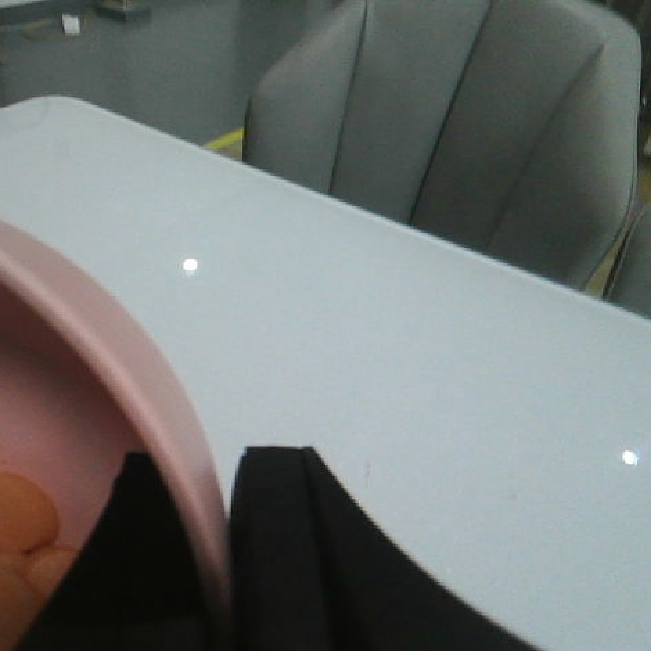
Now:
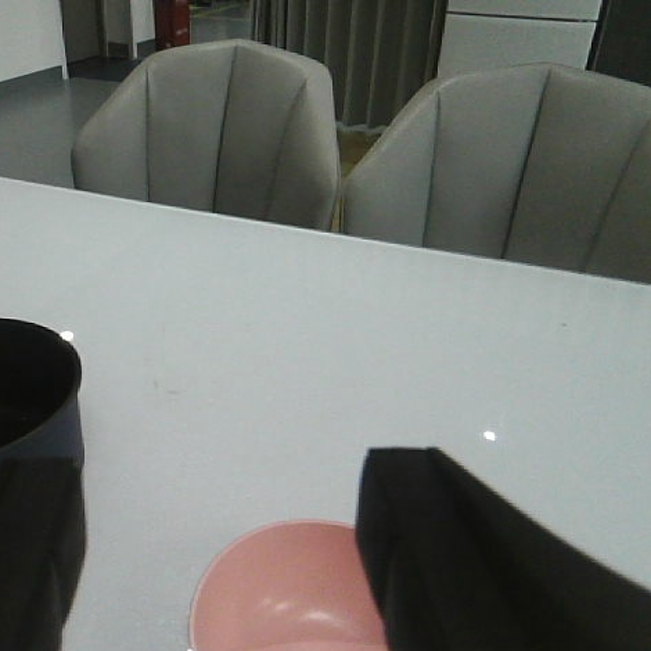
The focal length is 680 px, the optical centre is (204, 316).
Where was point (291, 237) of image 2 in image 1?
[566, 301]
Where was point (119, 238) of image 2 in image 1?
[305, 259]
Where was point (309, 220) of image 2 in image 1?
[564, 255]
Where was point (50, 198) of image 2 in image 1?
[216, 173]
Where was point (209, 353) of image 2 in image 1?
[449, 542]
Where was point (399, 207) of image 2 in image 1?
out of view
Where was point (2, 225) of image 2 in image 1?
[149, 208]
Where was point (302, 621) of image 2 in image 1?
out of view
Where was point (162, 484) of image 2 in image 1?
out of view
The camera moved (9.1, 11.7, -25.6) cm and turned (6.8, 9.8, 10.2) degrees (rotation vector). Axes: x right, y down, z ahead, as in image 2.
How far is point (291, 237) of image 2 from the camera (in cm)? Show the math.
In image 1: (566, 301)
Lens distortion: small
Without the rotation = (566, 301) rotated by (-6.8, -9.8, -10.2) degrees = (427, 330)
Disparity in x = 427 - 291 = 136 px
Pixels from centre = 427 - 204 = 223 px
Depth = (focal length × move right - pixels from centre × move ahead) / disparity = (680 × 9.1 - 223 × (-25.6)) / 136 = (6188 - (-5708.8)) / 136 = 11896.8 / 136 = 87.5 cm
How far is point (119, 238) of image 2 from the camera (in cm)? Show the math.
In image 1: (305, 259)
Lens distortion: small
Without the rotation = (305, 259) rotated by (-6.8, -9.8, -10.2) degrees = (184, 333)
Disparity in y = 333 - 238 = 95 px
Pixels from centre = 333 - 316 = 17 px
Depth = (focal length × move down - pixels from centre × move ahead) / disparity = (680 × 11.7 - 17 × (-25.6)) / 95 = (7956 - (-435.2)) / 95 = 8391.2 / 95 = 88.3 cm
